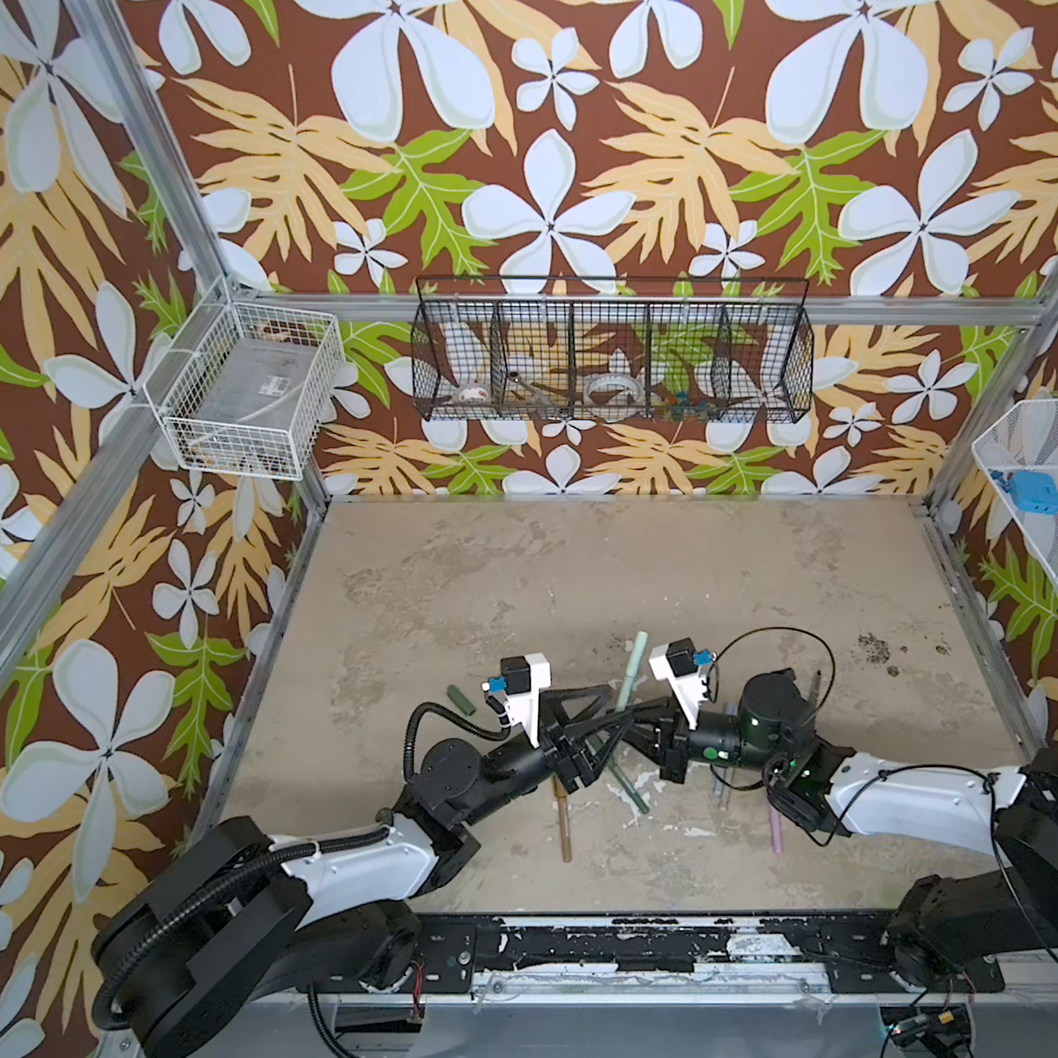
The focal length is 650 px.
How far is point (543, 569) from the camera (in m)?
1.138
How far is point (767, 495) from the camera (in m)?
1.263
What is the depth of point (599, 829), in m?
0.853
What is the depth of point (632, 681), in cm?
72.4
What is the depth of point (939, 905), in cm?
62.7
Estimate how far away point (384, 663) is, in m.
1.013
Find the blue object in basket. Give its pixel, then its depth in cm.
(1033, 493), 86.7 cm
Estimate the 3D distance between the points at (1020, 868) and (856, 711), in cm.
50.0
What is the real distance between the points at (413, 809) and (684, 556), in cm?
65.2
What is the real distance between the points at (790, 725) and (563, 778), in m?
0.233
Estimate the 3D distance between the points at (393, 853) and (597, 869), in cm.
33.3
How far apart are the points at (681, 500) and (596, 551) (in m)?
0.221
